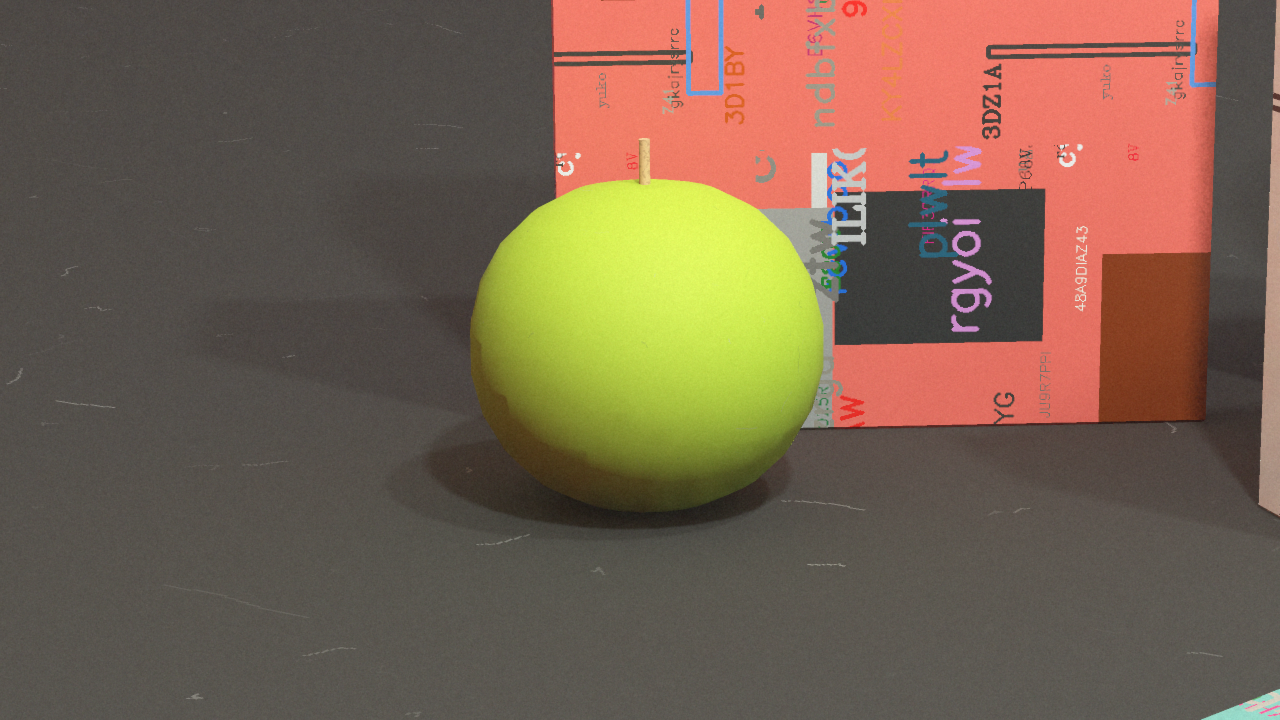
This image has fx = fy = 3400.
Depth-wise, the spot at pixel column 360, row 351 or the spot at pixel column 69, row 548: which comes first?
spot at pixel column 69, row 548
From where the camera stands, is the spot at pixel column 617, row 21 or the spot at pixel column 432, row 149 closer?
spot at pixel column 617, row 21
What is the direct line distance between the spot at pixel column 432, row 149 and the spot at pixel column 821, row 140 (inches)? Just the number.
15.9
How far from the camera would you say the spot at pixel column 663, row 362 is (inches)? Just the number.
28.9
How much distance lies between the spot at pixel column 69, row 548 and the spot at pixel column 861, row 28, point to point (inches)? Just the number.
8.9
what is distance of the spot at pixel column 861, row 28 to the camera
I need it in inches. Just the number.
32.1
